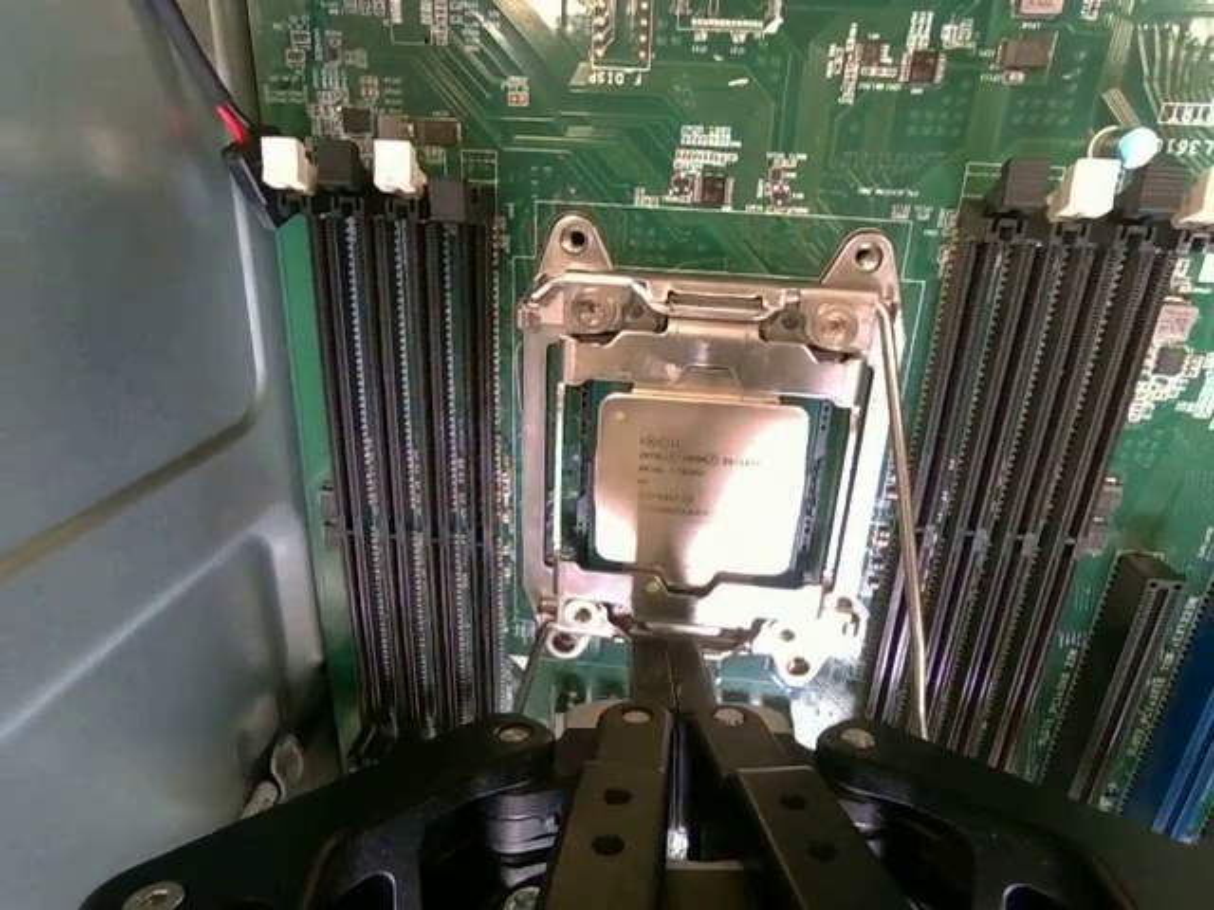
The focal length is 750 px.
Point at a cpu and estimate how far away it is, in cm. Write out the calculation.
Position in the image: (706, 484)
Endpoints: (594, 486), (798, 502)
Span in pixels = sqrt((798 - 594)^2 + (502 - 486)^2) = 205 px
True span ≈ 4.2 cm
Distance = focal length * true span / span in pixels = 750 * 4.2 / 205 = 15.4 cm
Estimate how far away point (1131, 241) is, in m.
0.124
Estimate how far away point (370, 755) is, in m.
0.192
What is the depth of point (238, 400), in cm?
15.1
